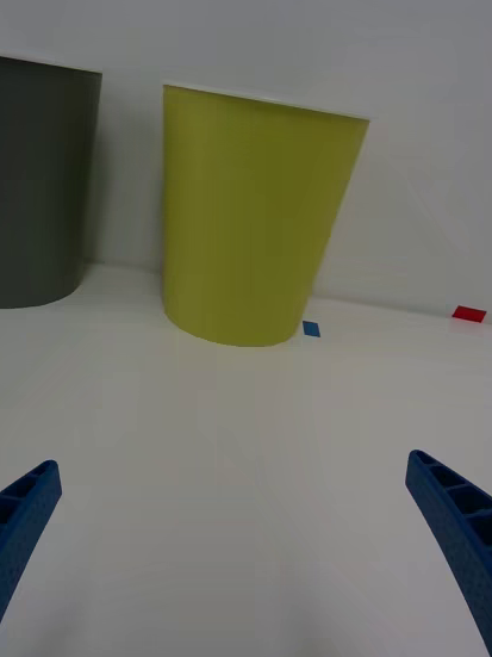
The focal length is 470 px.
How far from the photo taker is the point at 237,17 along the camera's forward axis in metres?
0.494

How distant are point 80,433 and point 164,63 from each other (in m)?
0.413

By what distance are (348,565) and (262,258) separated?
263mm

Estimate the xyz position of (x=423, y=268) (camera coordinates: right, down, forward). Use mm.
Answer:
(238, -80, 634)

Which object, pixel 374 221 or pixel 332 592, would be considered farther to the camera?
pixel 374 221

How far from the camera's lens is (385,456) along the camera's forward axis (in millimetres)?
363

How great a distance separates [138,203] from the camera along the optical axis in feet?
1.933

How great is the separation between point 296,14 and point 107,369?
0.415 metres

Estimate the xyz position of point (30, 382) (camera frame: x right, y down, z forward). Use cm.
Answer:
(-17.3, 4.3, 36.8)

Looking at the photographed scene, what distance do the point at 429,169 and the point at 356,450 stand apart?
38.1 centimetres

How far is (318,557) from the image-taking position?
27.0 cm

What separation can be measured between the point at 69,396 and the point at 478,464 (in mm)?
329

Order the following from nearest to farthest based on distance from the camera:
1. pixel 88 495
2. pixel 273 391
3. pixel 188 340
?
pixel 88 495, pixel 273 391, pixel 188 340

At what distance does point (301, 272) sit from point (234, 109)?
165 mm

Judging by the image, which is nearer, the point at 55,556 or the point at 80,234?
the point at 55,556

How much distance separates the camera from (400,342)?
1.836 ft

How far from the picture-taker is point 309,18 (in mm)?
496

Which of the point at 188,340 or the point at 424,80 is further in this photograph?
the point at 424,80

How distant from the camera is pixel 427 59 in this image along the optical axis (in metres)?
0.516

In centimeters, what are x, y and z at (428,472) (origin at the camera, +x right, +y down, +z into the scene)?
(5.4, 4.2, 13.8)

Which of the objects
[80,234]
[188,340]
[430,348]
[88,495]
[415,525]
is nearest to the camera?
[88,495]

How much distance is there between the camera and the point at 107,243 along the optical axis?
2.013ft

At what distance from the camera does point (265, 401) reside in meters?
0.403
